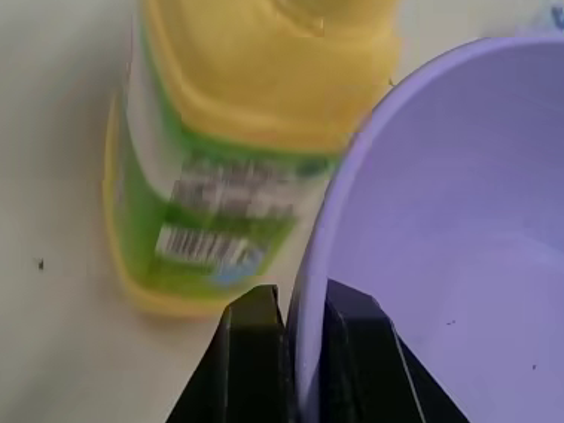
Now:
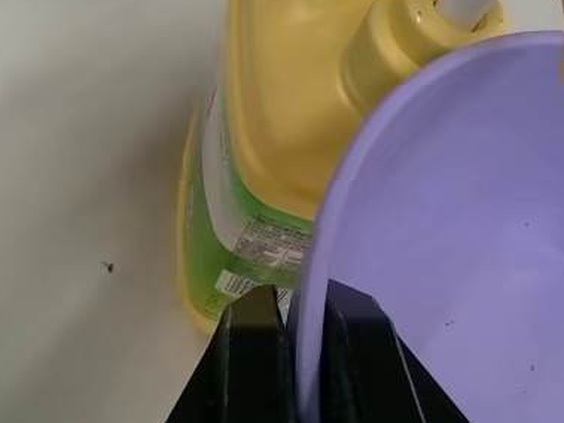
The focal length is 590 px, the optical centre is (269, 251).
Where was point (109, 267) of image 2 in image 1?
[39, 264]
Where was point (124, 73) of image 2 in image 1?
[30, 71]
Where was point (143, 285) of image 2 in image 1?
[78, 276]
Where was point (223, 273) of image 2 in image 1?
[163, 230]
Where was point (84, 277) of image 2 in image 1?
[13, 276]
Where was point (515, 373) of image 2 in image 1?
[467, 268]
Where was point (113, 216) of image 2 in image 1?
[37, 212]
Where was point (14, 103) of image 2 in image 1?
out of view
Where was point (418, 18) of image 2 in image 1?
out of view
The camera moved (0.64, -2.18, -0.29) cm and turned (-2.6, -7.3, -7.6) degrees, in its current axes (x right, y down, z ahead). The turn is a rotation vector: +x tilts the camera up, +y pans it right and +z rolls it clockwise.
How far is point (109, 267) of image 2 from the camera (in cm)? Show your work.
Match in image 1: (39, 264)
Lens distortion: small
Corrected for the turn = (39, 264) rotated by (2.6, 7.3, 7.6) degrees = (124, 213)
Shift in y = 213 - 267 = -54 px
Pixels from centre = 213 - 251 = -38 px
Depth = (focal length · move down - pixels from centre · move ahead) / shift = (590 · (-2.18) - (-38) · (-0.29)) / (-54) = (-1286.2 - 11.02) / (-54) = -1297.22 / (-54) = 24.0 cm
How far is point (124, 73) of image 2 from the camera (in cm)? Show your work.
Match in image 1: (30, 71)
Lens distortion: small
Corrected for the turn = (30, 71) rotated by (2.6, 7.3, 7.6) degrees = (137, 24)
Shift in y = 24 - 73 = -49 px
Pixels from centre = 24 - 251 = -227 px
Depth = (focal length · move down - pixels from centre · move ahead) / shift = (590 · (-2.18) - (-227) · (-0.29)) / (-49) = (-1286.2 - 65.83) / (-49) = -1352.03 / (-49) = 27.6 cm
